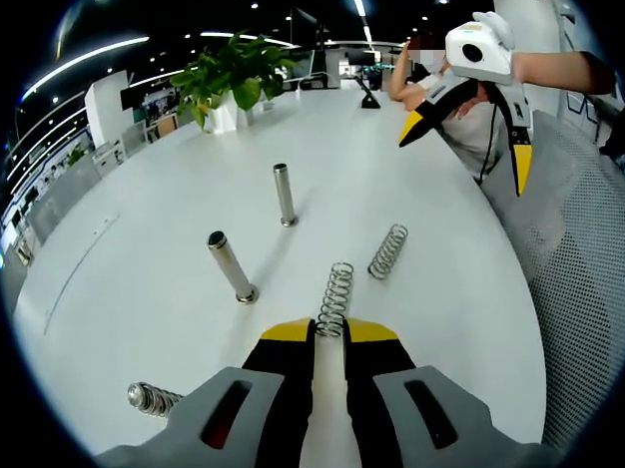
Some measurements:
(1) Estimate depth: the point at (271, 219). I need it in centimetres.
Solution: Estimated at 20.6cm.
(2) Please report the distance between the lens and the point at (292, 95). I need it in centimetres.
Solution: Its depth is about 118.9cm.
(3) the point at (153, 305) further from lens than the point at (369, 55)
(yes/no)
Solution: no
(4) What is the depth value of the point at (174, 160) (centimetres)?
Solution: It's about 42.4cm away.
(5) Could you estimate how far the point at (300, 78) is from the camera (centimetres)?
Solution: Approximately 135.3cm.
(6) Please tell me the depth of the point at (190, 263) as seen from the camera. I need it in centimetres.
Solution: The camera is 16.9cm from the point at (190, 263).
(7) Estimate the real-world distance between the point at (369, 55) and the point at (153, 305). I need it in centimetres.
Solution: My estimate is 579.3cm.
